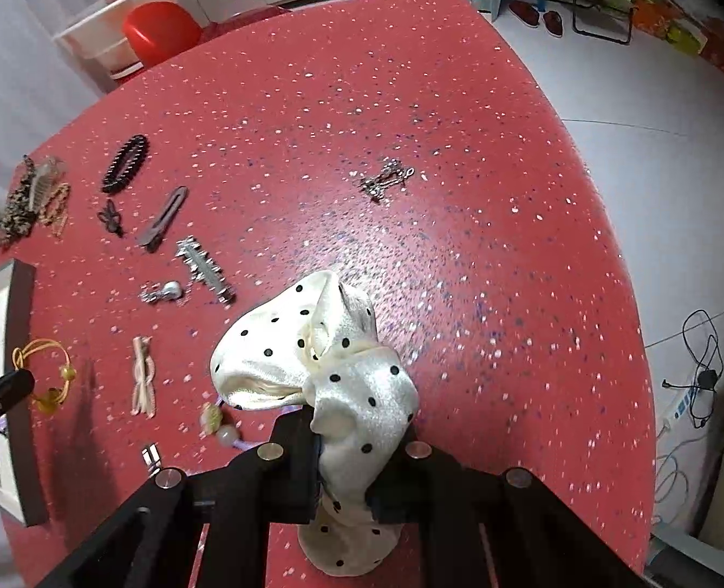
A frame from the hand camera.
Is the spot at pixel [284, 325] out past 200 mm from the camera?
no
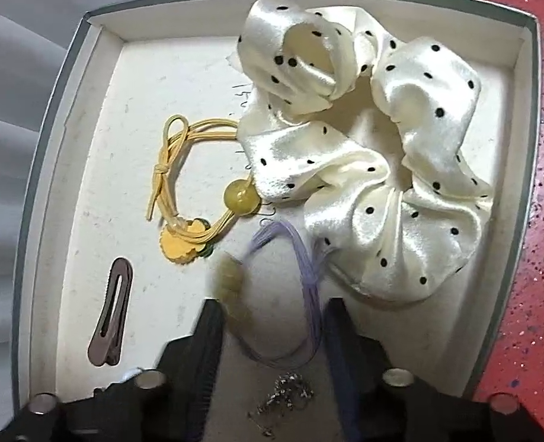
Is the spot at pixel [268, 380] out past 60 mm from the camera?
yes
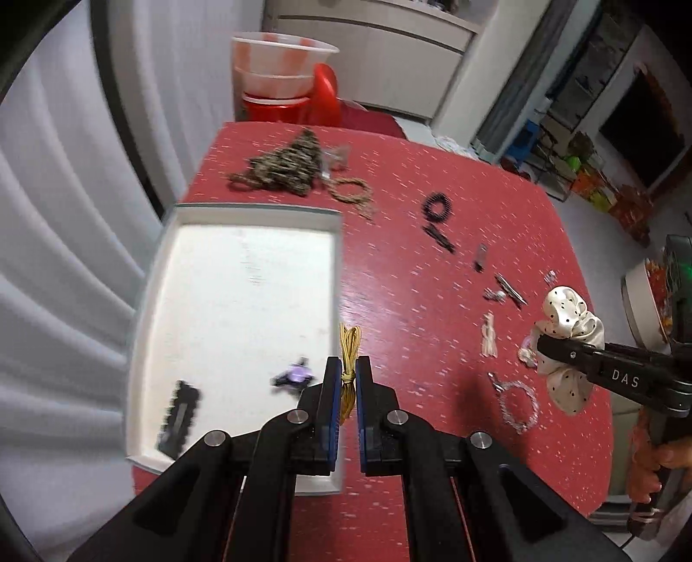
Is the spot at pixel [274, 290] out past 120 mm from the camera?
yes
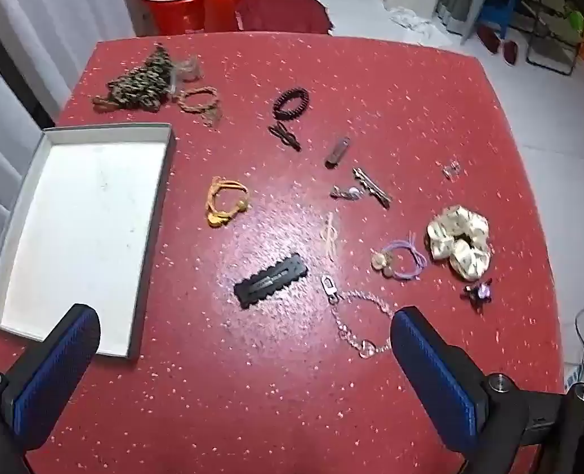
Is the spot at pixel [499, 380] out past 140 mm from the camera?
no
